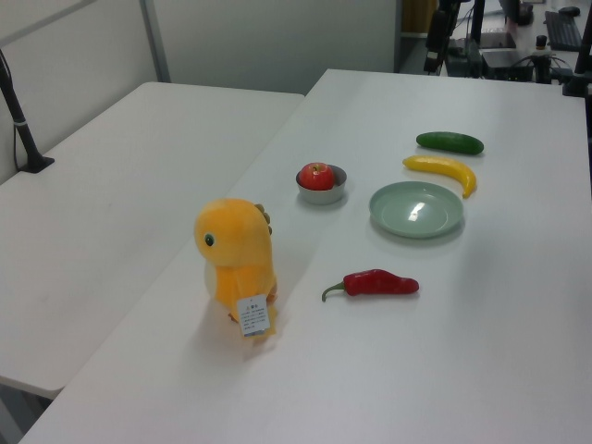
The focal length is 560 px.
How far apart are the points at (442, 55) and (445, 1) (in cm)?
13.8
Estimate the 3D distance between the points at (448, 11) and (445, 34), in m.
0.037
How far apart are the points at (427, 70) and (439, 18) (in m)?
0.096
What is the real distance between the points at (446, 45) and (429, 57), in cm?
10.1
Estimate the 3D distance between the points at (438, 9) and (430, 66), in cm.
9.1
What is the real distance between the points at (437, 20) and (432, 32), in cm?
2.0
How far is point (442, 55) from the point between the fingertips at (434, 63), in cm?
4.4
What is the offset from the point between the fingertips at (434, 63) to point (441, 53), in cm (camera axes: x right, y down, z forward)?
2.1, -2.7, 2.8
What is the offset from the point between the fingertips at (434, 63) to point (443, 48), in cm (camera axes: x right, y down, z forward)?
2.3, -3.4, 2.3
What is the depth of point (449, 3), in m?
0.921
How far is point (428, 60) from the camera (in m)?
0.962
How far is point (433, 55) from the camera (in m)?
0.962
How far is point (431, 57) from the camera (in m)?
0.960
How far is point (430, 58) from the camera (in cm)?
95.9
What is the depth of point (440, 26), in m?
0.914
